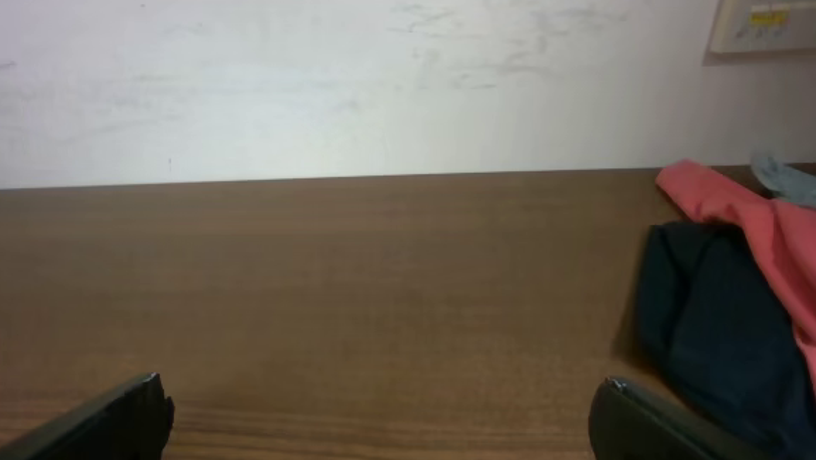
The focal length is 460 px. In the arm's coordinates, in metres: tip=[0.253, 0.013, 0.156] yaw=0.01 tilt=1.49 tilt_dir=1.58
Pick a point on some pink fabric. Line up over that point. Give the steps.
Pink fabric: pixel (789, 235)
Spot straight below the gripper: below the picture
Offset right in the picture ≈ 0.309 m
Offset up in the picture ≈ 0.239 m
Picture right, in the arm's axes = (cos(yaw), sin(yaw)) = (cos(0.01), sin(0.01)) = (1.000, 0.010)
Picture up, in the arm's axes = (-sin(yaw), cos(yaw)) = (-0.010, 1.000)
Move = offset right * picture right + offset up * picture up = 0.309 * (1.000, 0.010) + 0.239 * (-0.010, 1.000) = (0.307, 0.242) m
New position = tip + move = (0.253, 0.013) + (0.307, 0.242) = (0.560, 0.255) m
Length of the move = sqrt(0.307^2 + 0.242^2) = 0.391 m
Lined up before the move (within 0.02 m)? 0.391 >= 0.02, so no
